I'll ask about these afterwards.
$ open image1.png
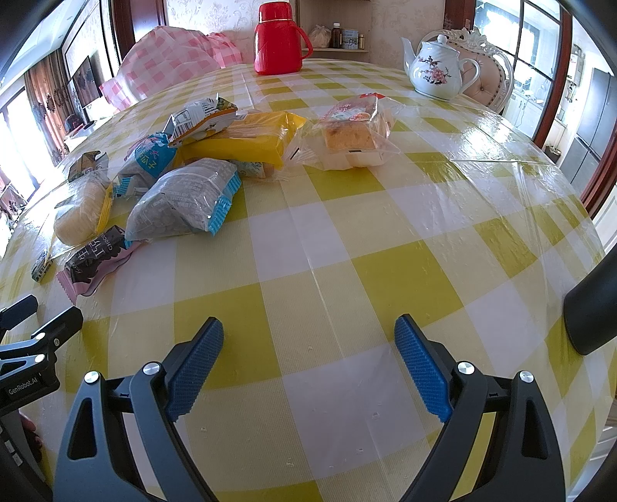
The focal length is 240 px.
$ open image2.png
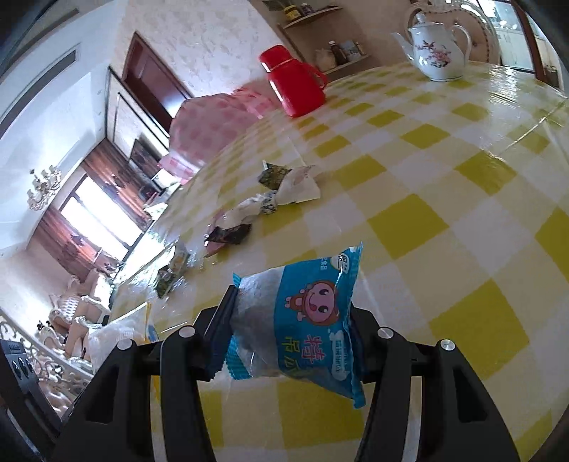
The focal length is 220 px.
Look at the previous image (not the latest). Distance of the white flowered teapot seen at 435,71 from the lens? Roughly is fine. Around 13 in.
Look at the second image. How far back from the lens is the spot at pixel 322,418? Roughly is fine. About 4 in from the camera.
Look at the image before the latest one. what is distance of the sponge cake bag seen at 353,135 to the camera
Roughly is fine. Its depth is about 7 in.
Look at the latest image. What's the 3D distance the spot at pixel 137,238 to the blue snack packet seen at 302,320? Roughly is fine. Estimated: 217 in.
